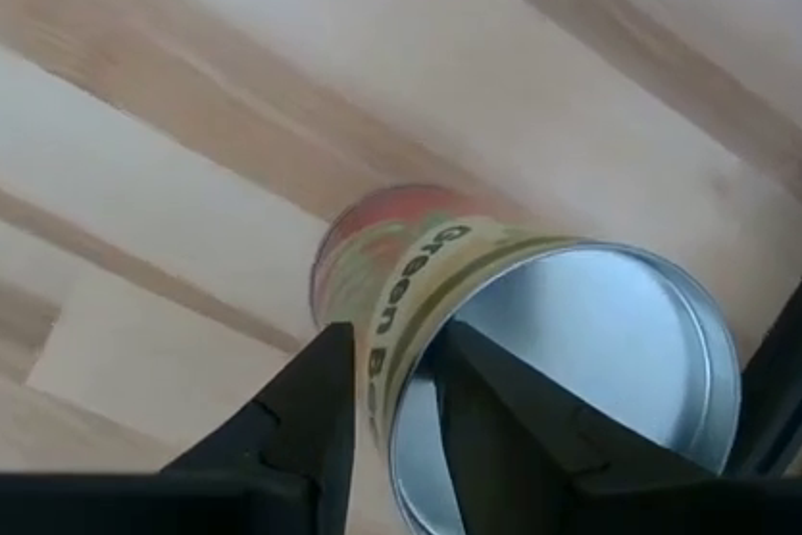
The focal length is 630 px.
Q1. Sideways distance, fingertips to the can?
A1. right: 3.7 cm

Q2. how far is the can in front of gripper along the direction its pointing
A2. 1.0 cm

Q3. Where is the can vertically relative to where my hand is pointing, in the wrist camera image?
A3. up: 0.3 cm

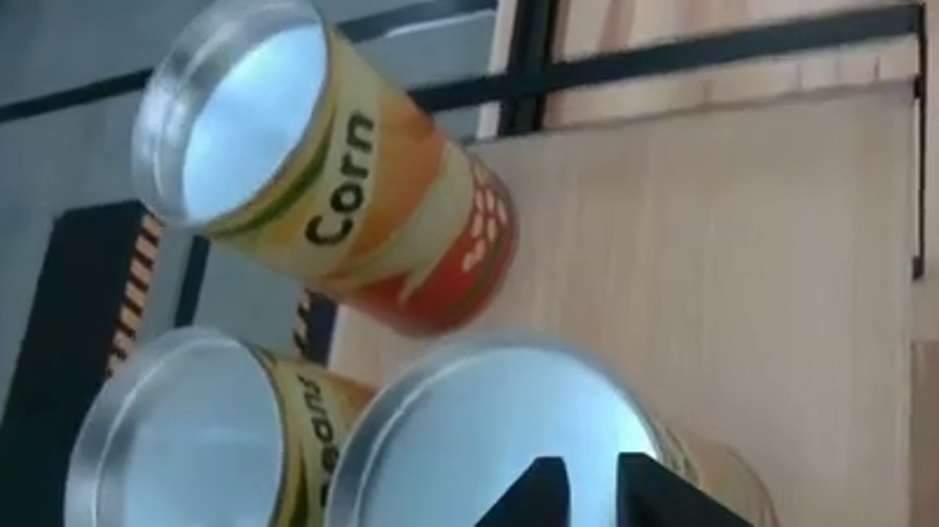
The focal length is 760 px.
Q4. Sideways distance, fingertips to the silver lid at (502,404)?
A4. left: 1.3 cm

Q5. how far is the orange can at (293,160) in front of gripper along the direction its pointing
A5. 8.4 cm

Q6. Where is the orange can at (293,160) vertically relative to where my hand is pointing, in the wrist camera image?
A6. up: 3.8 cm

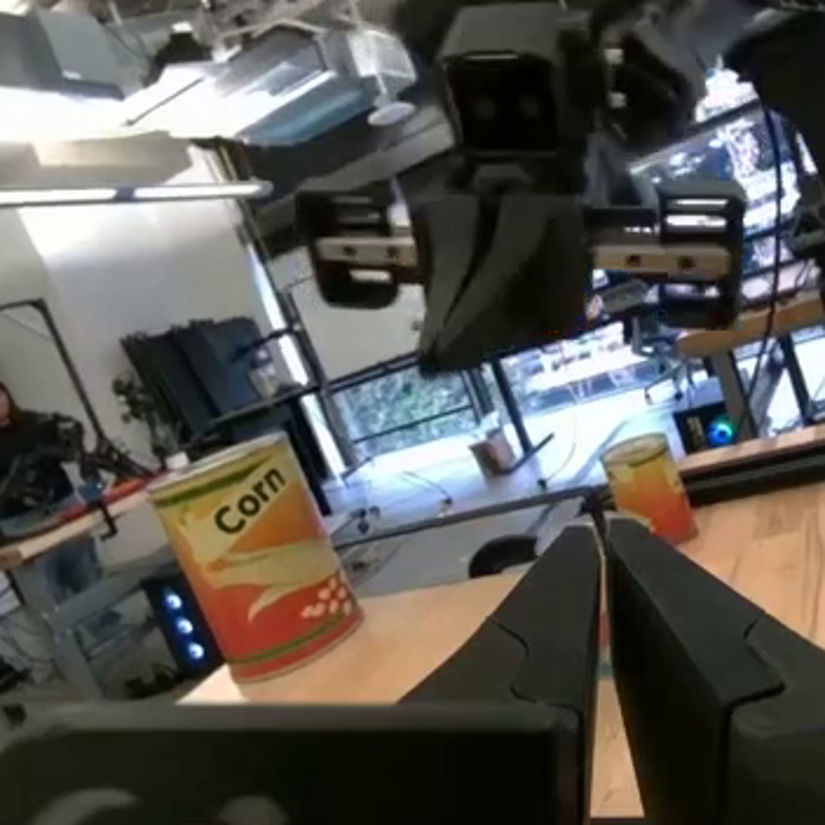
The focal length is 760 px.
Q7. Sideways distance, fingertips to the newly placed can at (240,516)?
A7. left: 13.6 cm

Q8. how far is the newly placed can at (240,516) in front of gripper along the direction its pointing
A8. 20.2 cm

